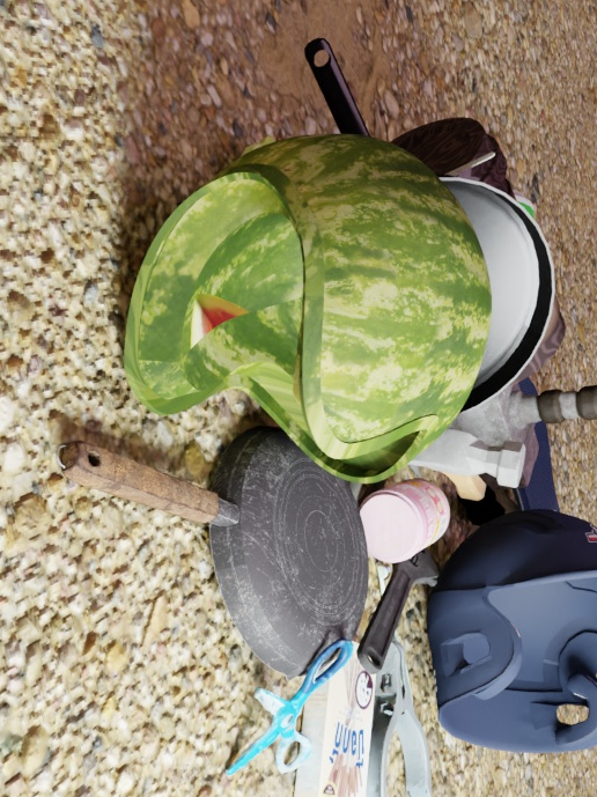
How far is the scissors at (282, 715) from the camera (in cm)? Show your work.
Edges: (351, 641), (227, 775)
Physical size across the line of sight ≈ 14.0 cm
Size in the image = √((351 - 227)² + (775 - 641)²) = 183 px
Focal length ≈ 1060 px
Distance from the camera = focal length × physical size / size in the image = 1060 × 14.0 / 183 = 81.1 cm
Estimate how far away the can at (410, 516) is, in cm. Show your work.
Edges: (359, 515), (451, 515)
Physical size across the line of sight ≈ 8.5 cm
Size in the image = 451 - 359 = 92 px
Distance from the camera = focal length × physical size / size in the image = 1060 × 8.5 / 92 = 97.9 cm
